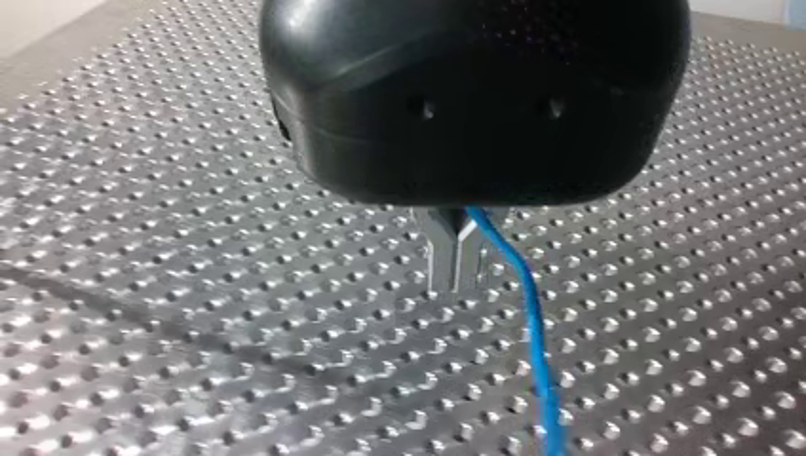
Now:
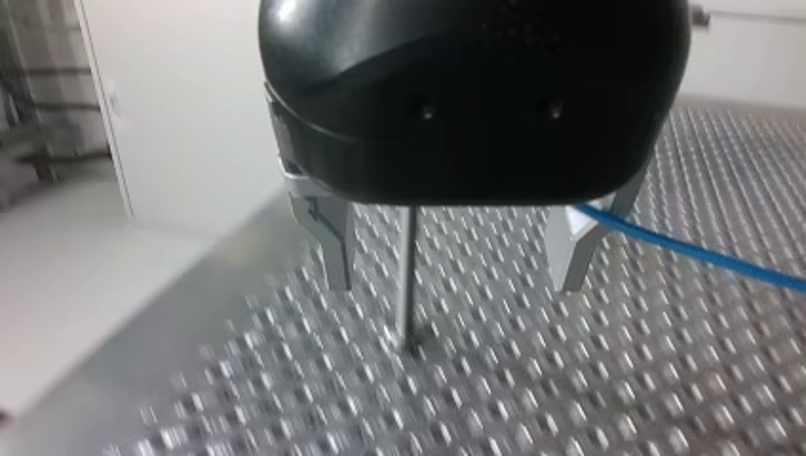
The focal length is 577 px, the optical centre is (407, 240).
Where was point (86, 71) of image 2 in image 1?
out of view
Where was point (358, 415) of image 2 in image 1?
out of view
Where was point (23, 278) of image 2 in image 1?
out of view
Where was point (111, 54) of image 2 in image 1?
out of view
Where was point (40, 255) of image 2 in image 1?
out of view
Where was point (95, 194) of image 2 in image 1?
out of view
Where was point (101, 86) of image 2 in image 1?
out of view
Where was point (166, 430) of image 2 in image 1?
out of view
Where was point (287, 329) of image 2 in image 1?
out of view
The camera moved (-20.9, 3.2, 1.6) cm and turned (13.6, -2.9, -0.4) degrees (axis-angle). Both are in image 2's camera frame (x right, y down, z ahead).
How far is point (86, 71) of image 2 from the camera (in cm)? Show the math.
Same point in image 1: out of view, so can't triangulate
Depth ≈ 179.0 cm
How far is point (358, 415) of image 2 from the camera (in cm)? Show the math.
Same point in image 1: out of view, so can't triangulate
Depth ≈ 23.9 cm
